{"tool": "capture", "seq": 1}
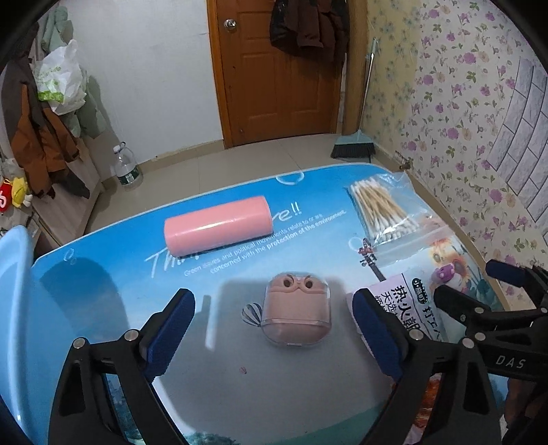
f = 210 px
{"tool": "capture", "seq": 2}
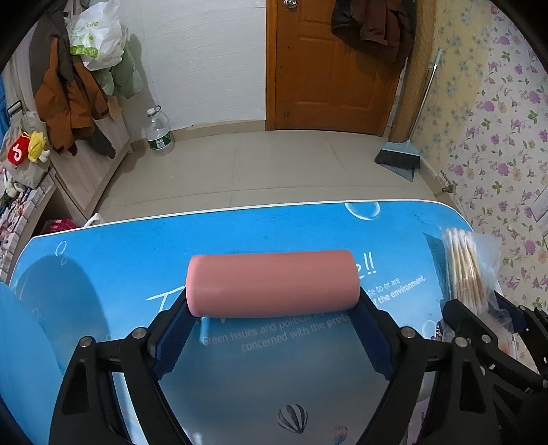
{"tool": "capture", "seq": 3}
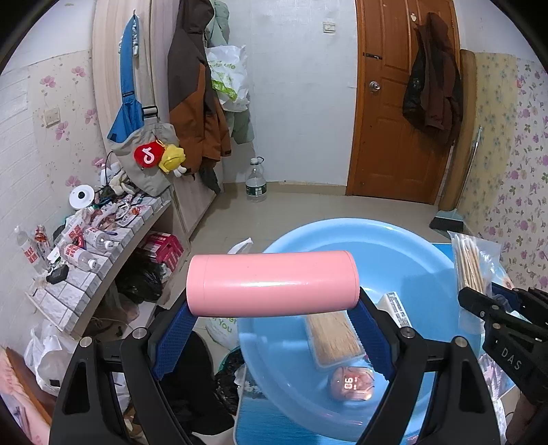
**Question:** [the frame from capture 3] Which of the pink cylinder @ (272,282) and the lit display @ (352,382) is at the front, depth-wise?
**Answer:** the pink cylinder

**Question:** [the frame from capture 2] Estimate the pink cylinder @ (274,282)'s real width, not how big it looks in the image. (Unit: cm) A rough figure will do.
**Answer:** 3 centimeters

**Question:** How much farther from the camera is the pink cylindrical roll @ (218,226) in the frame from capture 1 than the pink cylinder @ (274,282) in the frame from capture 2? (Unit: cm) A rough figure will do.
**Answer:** 6 centimeters

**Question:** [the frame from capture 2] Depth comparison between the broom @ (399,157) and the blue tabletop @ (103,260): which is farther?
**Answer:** the broom

